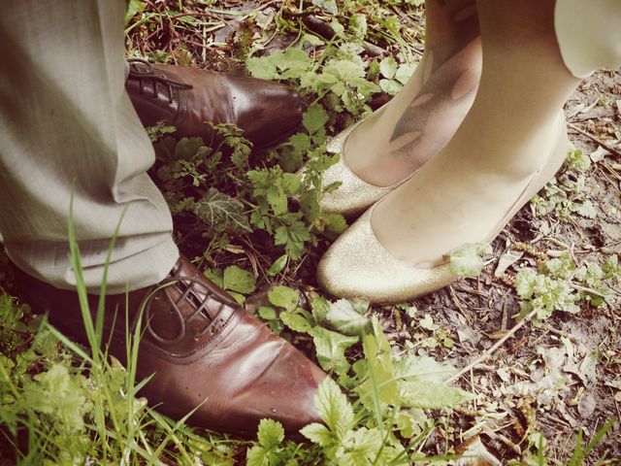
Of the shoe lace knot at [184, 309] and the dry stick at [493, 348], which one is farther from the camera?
The dry stick.
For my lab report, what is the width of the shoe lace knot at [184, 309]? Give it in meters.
0.066 meters.
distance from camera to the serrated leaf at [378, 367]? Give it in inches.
22.0 inches.
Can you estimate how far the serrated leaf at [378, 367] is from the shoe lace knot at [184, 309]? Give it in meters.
0.155 meters.
